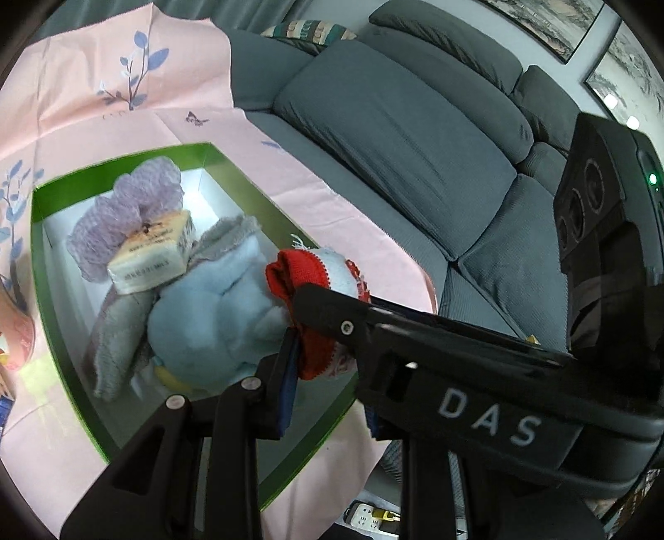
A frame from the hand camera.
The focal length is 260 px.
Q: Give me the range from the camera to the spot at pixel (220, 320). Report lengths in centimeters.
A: It's roughly 12 centimeters from the lens.
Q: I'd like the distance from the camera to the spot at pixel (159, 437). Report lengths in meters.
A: Somewhere near 0.05 meters.
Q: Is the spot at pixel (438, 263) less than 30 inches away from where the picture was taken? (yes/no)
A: Yes
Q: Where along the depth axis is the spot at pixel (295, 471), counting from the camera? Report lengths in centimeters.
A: Maybe 9 centimeters.
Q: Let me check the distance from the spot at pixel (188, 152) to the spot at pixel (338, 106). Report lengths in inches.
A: approx 18 inches
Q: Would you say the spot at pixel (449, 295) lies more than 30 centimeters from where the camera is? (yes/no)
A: Yes
